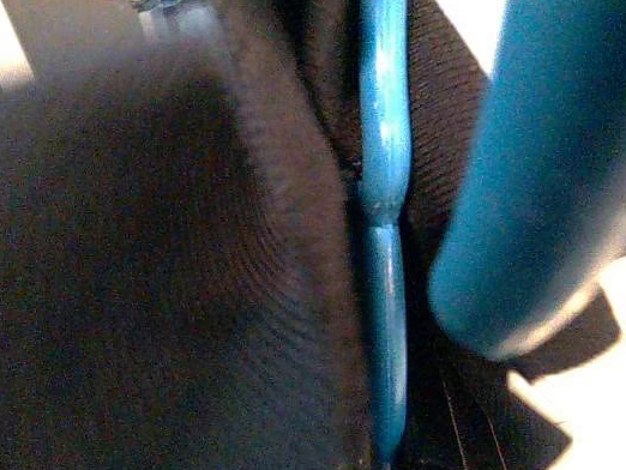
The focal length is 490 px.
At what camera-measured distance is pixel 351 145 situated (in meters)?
0.07

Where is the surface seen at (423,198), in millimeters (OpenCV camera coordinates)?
(15, -5, 68)

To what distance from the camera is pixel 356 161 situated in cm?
6.9

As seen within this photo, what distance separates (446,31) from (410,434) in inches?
2.29

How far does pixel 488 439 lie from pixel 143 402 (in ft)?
0.18

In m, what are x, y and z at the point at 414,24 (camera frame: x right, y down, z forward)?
(0.015, -0.030, 0.070)

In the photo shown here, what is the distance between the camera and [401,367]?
6.9 cm

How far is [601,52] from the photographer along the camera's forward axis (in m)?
0.08

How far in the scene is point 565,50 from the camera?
80 mm

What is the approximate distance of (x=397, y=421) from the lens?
0.07 metres

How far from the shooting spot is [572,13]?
0.07 m

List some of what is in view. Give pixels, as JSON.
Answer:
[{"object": "blue hanger wire", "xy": [384, 204]}]

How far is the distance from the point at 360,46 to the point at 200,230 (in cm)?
3.3

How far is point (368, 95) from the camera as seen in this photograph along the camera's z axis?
0.07 m

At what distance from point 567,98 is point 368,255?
0.195ft
